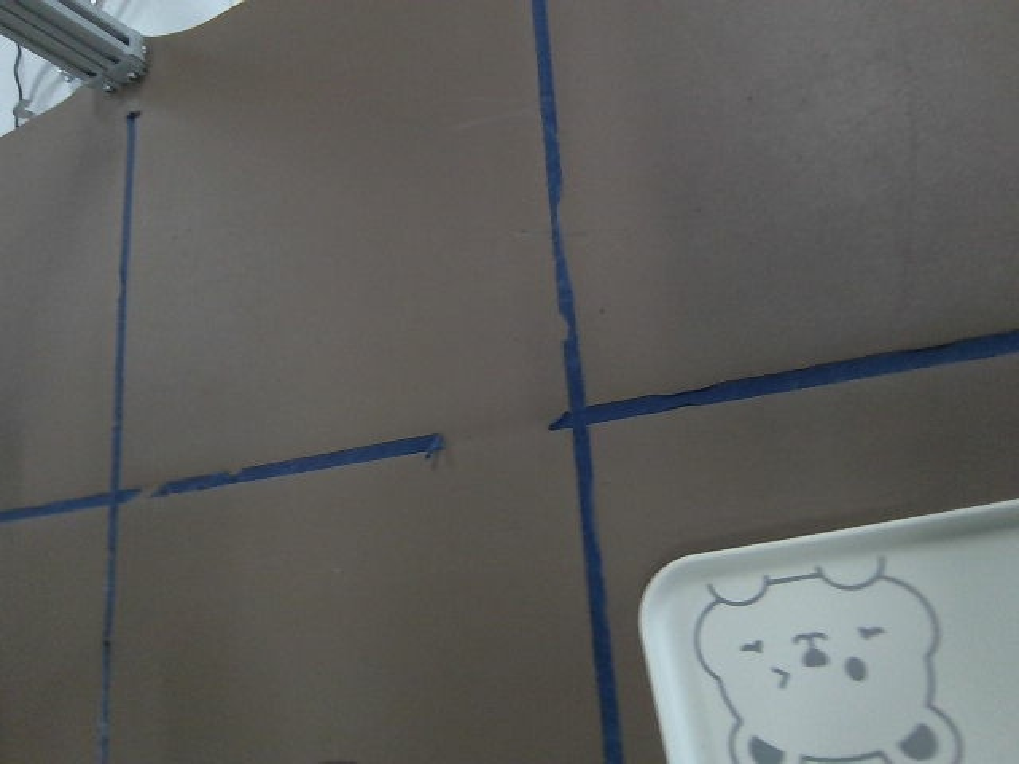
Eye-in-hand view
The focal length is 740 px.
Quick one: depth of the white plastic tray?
Roughly 31.4 centimeters
